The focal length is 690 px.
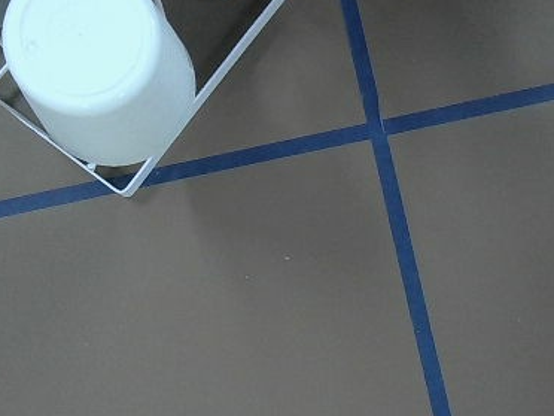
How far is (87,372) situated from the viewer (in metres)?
0.400

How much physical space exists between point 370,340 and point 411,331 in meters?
0.025

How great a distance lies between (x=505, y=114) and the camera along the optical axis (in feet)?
1.364

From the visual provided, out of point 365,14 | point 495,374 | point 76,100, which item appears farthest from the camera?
point 365,14

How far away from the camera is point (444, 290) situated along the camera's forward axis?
15.80 inches

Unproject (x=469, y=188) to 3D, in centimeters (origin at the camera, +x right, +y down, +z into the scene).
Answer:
(11.3, -1.1, 41.0)

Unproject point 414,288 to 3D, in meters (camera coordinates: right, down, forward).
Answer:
(0.080, 0.047, 0.402)

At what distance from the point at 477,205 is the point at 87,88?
244 millimetres

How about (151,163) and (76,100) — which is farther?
(151,163)

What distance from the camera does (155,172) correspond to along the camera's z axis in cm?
41.6

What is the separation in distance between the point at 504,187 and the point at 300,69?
139 mm

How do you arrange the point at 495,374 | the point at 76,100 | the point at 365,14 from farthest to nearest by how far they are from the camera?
the point at 365,14
the point at 495,374
the point at 76,100

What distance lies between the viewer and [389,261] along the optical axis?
1.328 ft

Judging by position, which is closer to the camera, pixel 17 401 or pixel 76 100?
pixel 76 100

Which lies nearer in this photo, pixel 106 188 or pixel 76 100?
pixel 76 100

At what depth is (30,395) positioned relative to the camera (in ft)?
1.308

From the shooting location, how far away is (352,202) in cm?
41.1

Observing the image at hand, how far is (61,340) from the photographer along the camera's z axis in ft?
1.322

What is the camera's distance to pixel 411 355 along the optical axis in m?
0.396

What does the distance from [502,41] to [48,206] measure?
28.9cm

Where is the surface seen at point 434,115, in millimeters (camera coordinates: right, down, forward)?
(93, -55, 417)

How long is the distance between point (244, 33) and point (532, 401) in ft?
0.899

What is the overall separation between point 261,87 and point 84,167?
0.116 metres
